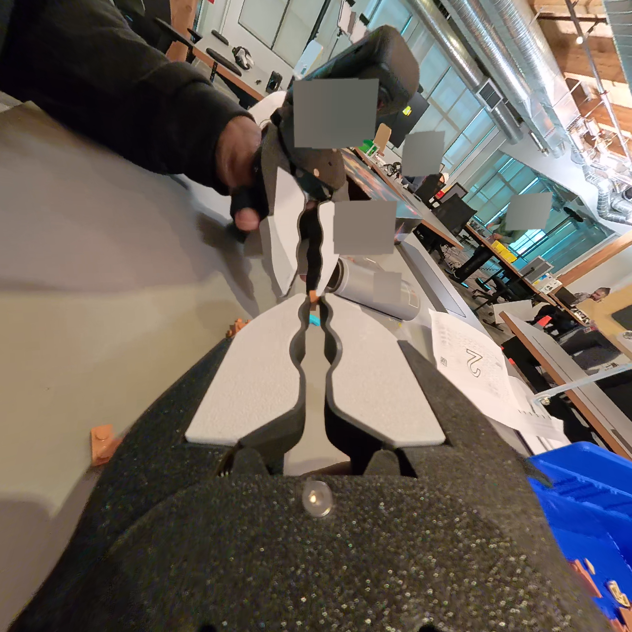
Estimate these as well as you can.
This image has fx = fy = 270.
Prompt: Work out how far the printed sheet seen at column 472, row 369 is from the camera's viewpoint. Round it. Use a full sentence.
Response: Seen from the camera, the printed sheet seen at column 472, row 369 lies at a depth of 38 centimetres.

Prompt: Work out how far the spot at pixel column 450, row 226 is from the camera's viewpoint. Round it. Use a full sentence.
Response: Seen from the camera, the spot at pixel column 450, row 226 lies at a depth of 302 centimetres.

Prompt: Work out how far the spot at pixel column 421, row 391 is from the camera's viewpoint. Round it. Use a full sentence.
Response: Seen from the camera, the spot at pixel column 421, row 391 lies at a depth of 8 centimetres.

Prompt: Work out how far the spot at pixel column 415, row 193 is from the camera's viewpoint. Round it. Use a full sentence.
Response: Seen from the camera, the spot at pixel column 415, row 193 lies at a depth of 349 centimetres.

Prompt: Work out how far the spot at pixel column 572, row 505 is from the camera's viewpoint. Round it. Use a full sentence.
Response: Seen from the camera, the spot at pixel column 572, row 505 lies at a depth of 21 centimetres.

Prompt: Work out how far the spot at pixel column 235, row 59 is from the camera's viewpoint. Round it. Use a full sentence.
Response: Seen from the camera, the spot at pixel column 235, row 59 lies at a depth of 170 centimetres.

